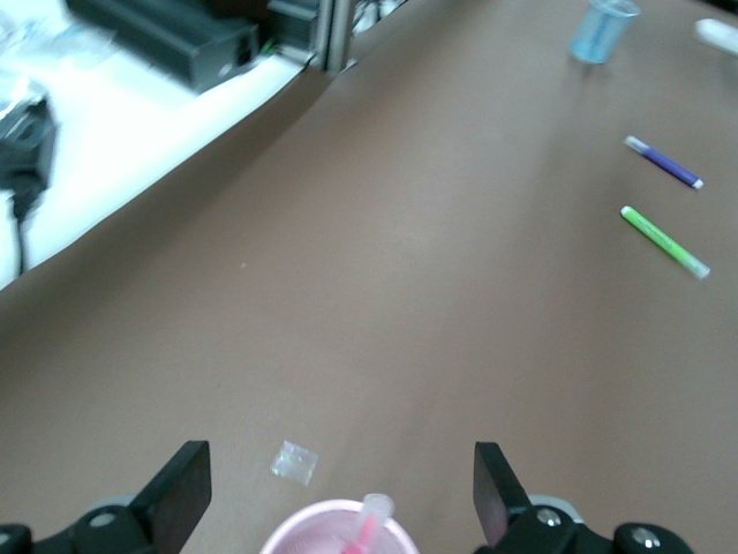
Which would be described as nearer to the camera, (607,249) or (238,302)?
(238,302)

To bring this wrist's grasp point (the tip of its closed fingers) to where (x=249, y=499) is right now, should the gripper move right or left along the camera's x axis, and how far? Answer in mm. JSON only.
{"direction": "left", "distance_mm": 79}

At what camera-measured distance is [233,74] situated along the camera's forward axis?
0.63m

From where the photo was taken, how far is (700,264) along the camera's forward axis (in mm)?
572

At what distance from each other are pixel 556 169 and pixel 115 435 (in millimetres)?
626

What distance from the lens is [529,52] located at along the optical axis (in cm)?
87.4

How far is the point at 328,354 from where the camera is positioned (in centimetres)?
40.4

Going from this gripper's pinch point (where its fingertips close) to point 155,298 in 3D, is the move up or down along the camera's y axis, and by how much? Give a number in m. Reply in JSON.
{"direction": "up", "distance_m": 0.047}

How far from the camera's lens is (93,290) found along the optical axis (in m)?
0.40

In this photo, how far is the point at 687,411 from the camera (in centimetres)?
44.4

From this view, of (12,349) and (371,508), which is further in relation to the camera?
(12,349)

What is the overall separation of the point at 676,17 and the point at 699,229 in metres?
0.91

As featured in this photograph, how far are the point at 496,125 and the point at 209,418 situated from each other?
1.913 feet

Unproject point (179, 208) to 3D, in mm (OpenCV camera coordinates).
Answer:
(-204, -78, 471)

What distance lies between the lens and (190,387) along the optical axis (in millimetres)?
363

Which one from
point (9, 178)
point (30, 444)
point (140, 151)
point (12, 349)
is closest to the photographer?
point (30, 444)

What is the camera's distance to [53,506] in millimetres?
298

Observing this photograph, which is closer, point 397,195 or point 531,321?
point 531,321

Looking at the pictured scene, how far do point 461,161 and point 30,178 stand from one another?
50.0cm

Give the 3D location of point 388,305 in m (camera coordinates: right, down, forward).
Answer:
(0.015, 0.023, 0.449)

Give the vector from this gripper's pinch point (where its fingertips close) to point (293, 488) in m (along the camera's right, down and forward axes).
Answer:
(-0.049, 0.093, 0.170)

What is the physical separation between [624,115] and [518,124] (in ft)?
0.79

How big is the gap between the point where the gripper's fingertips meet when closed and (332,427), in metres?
0.21

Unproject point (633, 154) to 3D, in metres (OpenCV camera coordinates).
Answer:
(0.425, -0.208, 0.721)

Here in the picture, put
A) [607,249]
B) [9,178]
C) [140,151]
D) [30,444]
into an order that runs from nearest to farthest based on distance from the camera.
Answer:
1. [30,444]
2. [9,178]
3. [140,151]
4. [607,249]

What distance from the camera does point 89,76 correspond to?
568 millimetres

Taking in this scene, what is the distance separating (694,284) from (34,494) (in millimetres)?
702
